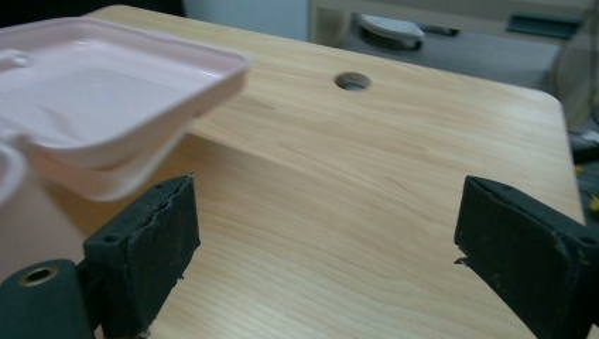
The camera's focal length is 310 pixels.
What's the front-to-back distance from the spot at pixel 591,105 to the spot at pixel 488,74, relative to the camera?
About 34.5 cm.

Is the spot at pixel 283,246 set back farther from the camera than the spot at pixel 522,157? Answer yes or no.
No.

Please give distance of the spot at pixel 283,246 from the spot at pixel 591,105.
About 149.8 cm.

